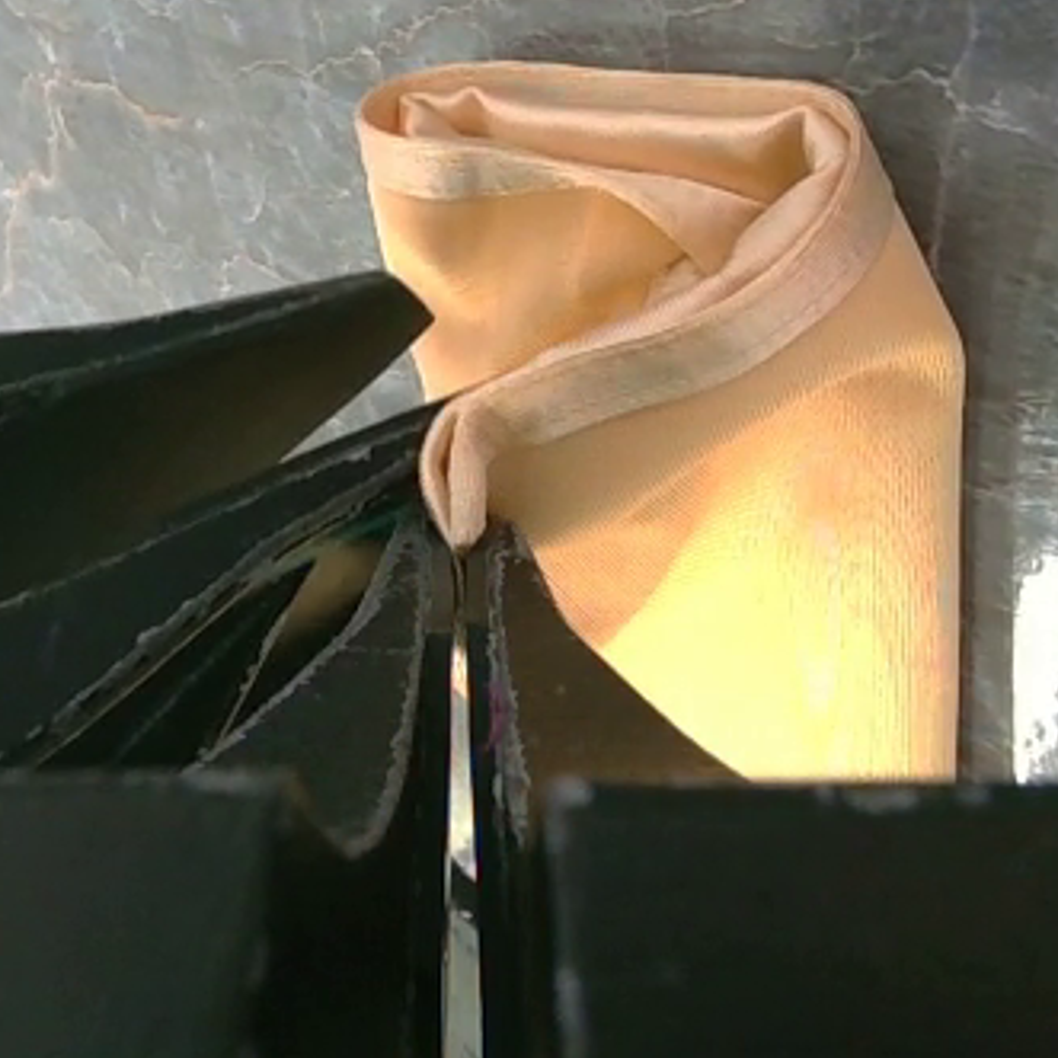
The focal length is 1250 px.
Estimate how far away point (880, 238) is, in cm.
13.8
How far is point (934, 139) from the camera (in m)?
0.139
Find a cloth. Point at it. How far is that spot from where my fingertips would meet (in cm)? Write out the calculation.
Where the fingertips would meet: at (467, 545), depth ~ 14.9 cm
Cloth: at (692, 343), depth ~ 13.1 cm
Forward = object depth - fingertip depth = 13.1 - 14.9 = -1.8 cm
Right of the fingertips ~ 2.4 cm
Down from the fingertips ~ -2.4 cm
Total distance = sqrt(forward**2 + right**2 + down**2) = sqrt((-1.8)**2 + 2.4**2 + (-2.4)**2) = 3.8 cm
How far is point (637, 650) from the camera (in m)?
0.194
